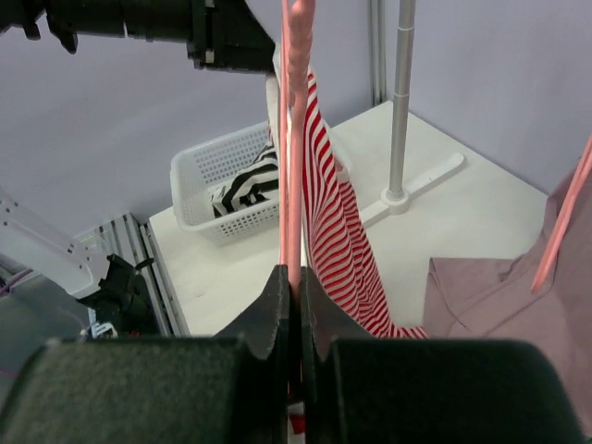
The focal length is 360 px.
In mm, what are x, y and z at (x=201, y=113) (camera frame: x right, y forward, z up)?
(-219, 804, 251)

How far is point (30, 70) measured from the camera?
0.609 m

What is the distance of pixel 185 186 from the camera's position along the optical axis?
772 millimetres

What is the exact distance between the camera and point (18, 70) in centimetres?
60.1

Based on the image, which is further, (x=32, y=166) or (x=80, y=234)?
(x=80, y=234)

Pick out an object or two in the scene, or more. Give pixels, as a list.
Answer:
- pink hanger (294, 166)

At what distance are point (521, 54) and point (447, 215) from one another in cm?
29.8

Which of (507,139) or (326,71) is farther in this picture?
(326,71)

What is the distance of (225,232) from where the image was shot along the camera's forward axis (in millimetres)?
700

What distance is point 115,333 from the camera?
2.142 ft

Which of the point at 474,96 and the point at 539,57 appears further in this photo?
the point at 474,96

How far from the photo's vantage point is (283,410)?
63 millimetres

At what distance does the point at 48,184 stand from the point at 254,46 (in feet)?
2.052

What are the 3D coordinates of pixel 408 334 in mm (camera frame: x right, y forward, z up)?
(166, 552, -166)

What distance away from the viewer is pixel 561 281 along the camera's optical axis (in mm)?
518

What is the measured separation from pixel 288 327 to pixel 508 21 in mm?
713

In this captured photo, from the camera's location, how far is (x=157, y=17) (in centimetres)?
30.0

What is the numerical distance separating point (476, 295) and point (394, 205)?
0.223m
